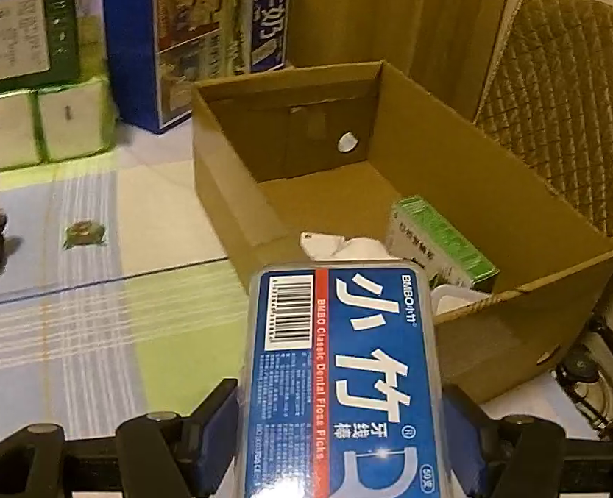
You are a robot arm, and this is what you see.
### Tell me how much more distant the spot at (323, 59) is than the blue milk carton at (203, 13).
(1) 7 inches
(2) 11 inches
(2) 11 inches

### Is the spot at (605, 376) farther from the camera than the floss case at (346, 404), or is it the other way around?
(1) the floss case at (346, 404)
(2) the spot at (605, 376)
(2) the spot at (605, 376)

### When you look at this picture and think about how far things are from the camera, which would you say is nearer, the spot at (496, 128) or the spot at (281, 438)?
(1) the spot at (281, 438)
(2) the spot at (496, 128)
(1) the spot at (281, 438)

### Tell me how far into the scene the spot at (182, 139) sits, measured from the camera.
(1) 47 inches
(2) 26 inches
(2) 26 inches

